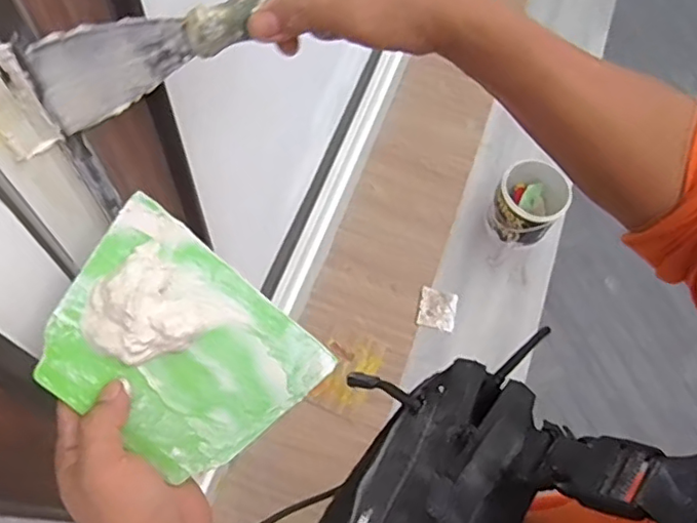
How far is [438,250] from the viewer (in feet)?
5.534

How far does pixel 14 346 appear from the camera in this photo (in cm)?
37.7

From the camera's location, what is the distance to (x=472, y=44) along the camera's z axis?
36.5 cm

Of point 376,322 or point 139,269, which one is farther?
point 376,322

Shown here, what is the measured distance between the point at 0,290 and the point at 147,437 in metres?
0.123

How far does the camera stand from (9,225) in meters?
0.345

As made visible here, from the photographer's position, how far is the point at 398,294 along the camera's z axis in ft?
5.287

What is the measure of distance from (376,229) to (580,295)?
22.89 inches

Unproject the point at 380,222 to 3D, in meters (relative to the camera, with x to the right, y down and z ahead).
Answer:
(0.092, -0.112, 1.713)

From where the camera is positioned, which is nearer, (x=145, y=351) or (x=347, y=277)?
(x=145, y=351)

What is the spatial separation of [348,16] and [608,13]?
7.543 feet

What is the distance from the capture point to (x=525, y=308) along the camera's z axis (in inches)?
65.27

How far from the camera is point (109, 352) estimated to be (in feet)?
1.228

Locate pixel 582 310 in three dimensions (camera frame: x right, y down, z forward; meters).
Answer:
(0.623, 0.130, 1.580)

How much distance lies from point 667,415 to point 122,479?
4.947 feet

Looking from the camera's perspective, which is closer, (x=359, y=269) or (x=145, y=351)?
(x=145, y=351)

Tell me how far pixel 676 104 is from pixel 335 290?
1.268m

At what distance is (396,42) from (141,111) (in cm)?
20.7

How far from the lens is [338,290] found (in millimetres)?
1603

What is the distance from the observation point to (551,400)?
4.959 feet

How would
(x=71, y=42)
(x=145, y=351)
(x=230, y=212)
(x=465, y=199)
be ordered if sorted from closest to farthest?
(x=71, y=42)
(x=145, y=351)
(x=230, y=212)
(x=465, y=199)

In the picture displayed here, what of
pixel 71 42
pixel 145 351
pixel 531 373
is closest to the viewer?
pixel 71 42

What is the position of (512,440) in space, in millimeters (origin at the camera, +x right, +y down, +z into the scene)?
(84, 92, 305)
